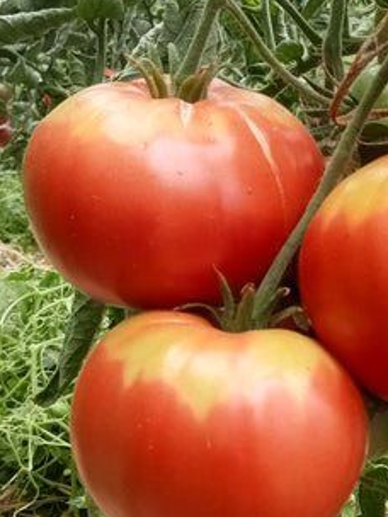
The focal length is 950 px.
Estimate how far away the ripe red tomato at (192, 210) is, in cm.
46.0
